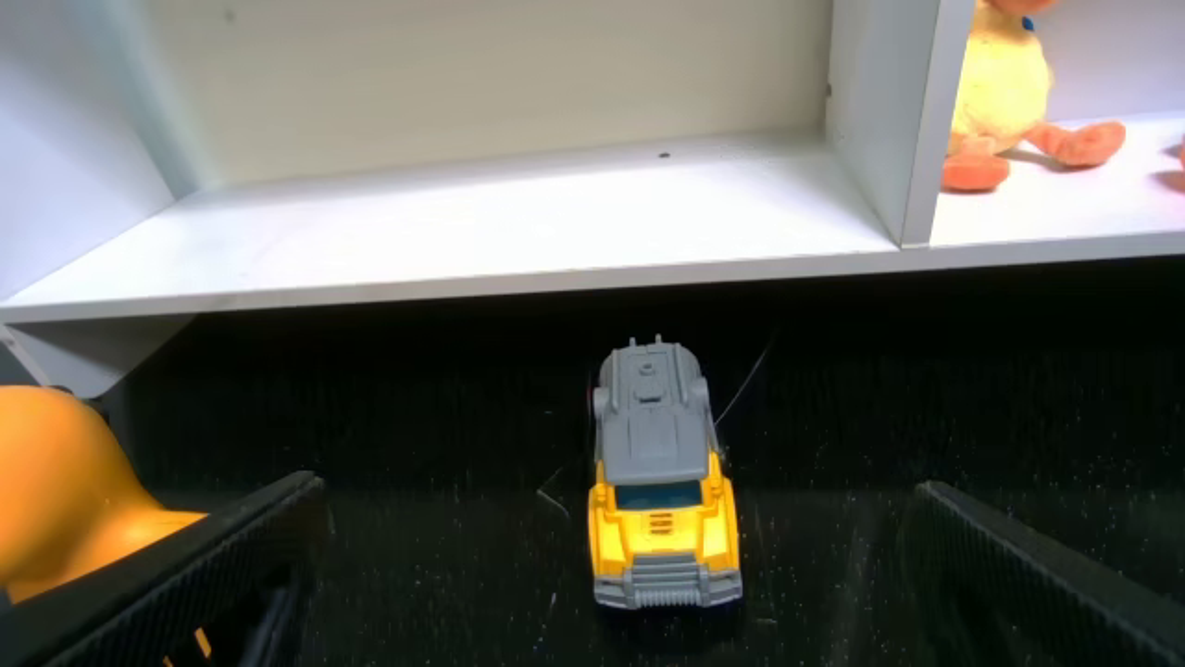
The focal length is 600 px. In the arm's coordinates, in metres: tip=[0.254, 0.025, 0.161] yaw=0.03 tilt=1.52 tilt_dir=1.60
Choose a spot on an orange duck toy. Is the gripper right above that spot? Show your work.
Orange duck toy: pixel (54, 491)
Where the gripper would land: below the image
Error right in the image ~ -0.178 m
Error up in the image ~ 0.063 m
Image right, in the arm's axes = (cos(yaw), sin(yaw)) = (cos(0.03), sin(0.03)) = (1.000, 0.030)
Image up, in the arm's axes = (-sin(yaw), cos(yaw)) = (-0.030, 1.000)
Move = error right * image right + error up * image up = -0.178 * (1.000, 0.030) + 0.063 * (-0.030, 1.000) = (-0.180, 0.058) m
New position = tip + move = (0.254, 0.025) + (-0.180, 0.058) = (0.074, 0.083) m
Length of the move = sqrt((-0.180)**2 + 0.058**2) = 0.189 m
Lined up (within 0.02 m)? 0.189 >= 0.02, so no
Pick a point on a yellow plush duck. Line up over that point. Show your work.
Yellow plush duck: pixel (1010, 93)
Where the gripper would land: below the image
Error right in the image ~ 0.216 m
Error up in the image ~ 0.288 m
Image right, in the arm's axes = (cos(yaw), sin(yaw)) = (cos(0.03), sin(0.03)) = (1.000, 0.030)
Image up, in the arm's axes = (-sin(yaw), cos(yaw)) = (-0.030, 1.000)
Move = error right * image right + error up * image up = 0.216 * (1.000, 0.030) + 0.288 * (-0.030, 1.000) = (0.207, 0.294) m
New position = tip + move = (0.254, 0.025) + (0.207, 0.294) = (0.461, 0.319) m
Length of the move = sqrt(0.207**2 + 0.294**2) = 0.360 m
Already lined up (within 0.02 m)? 0.360 >= 0.02, so no
